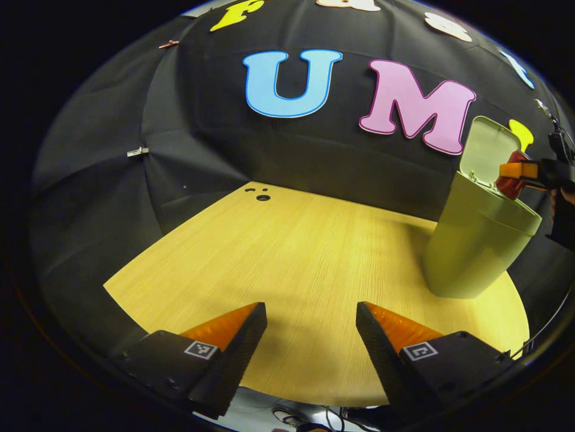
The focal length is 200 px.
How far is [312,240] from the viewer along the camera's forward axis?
510mm

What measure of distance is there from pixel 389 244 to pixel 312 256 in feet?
0.796

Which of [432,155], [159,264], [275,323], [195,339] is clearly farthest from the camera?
[432,155]

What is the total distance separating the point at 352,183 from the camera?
2.153 feet

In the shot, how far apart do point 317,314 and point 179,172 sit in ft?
2.651

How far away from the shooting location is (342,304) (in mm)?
322

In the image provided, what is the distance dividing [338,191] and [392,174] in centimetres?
21.6

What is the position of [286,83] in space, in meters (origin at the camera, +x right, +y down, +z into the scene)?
(-0.020, -0.495, 0.493)

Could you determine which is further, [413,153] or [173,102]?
[173,102]

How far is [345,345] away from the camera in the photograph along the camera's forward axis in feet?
0.773

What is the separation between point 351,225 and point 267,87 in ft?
2.000

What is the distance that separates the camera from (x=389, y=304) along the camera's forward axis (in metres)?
0.310

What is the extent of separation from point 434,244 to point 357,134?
438 millimetres

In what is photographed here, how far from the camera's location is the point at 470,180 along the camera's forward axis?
0.233m

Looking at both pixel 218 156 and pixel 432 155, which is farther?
pixel 218 156

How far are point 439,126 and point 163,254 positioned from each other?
88.2cm

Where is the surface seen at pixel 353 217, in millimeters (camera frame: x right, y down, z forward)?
(227, 5, 637)

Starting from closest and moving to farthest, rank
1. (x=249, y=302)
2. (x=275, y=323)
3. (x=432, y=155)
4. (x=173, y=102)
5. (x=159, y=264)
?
(x=275, y=323) < (x=249, y=302) < (x=159, y=264) < (x=432, y=155) < (x=173, y=102)

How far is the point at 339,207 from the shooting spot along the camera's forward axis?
0.706 metres

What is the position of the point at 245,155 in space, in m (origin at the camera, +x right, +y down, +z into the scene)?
(-0.176, -0.279, 0.733)

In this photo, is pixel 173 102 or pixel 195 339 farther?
pixel 173 102

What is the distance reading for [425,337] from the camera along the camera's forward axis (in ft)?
0.227

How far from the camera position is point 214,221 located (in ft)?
1.868
